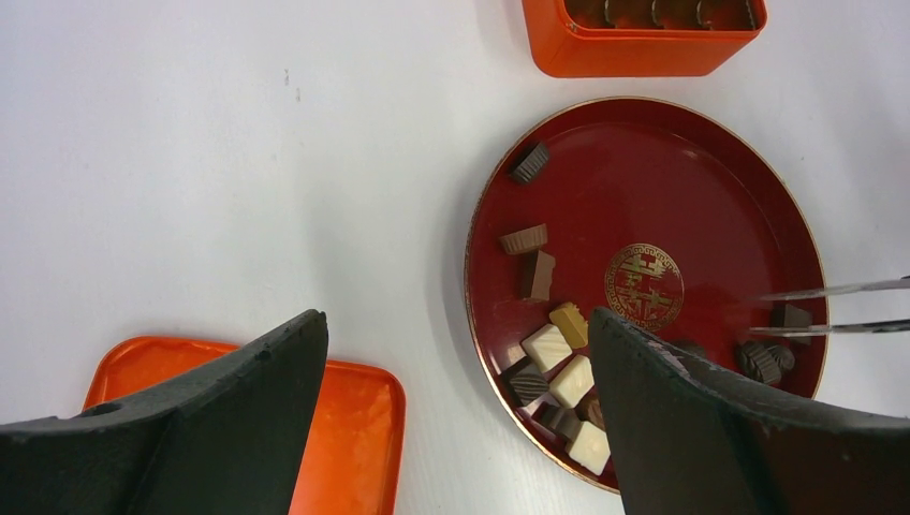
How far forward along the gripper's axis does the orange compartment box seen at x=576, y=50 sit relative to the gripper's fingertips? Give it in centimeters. 27 cm
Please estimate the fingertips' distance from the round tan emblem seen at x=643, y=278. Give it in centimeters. 26 cm
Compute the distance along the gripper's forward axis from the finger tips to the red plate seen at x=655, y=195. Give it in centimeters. 20 cm
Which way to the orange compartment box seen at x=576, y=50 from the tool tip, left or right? right
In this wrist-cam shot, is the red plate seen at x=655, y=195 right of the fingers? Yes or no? yes
